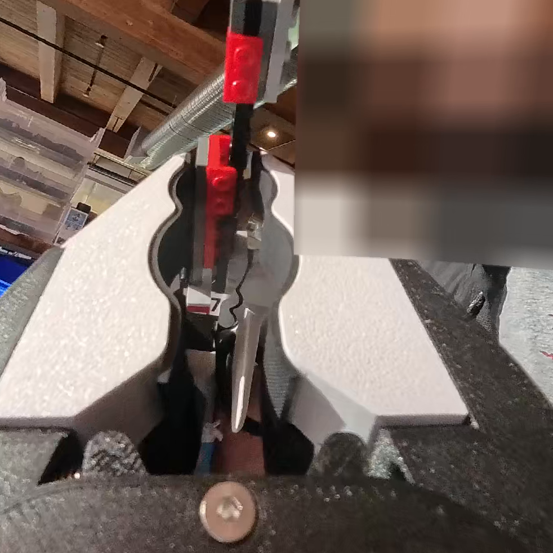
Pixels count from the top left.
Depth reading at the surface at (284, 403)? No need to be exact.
8 cm

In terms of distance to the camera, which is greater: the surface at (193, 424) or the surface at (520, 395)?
The surface at (193, 424)

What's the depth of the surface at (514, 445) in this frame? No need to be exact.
7 cm

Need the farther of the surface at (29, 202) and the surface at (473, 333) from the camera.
The surface at (29, 202)

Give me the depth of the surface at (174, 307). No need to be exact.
8 cm

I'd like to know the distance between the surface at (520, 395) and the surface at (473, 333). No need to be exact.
1 cm

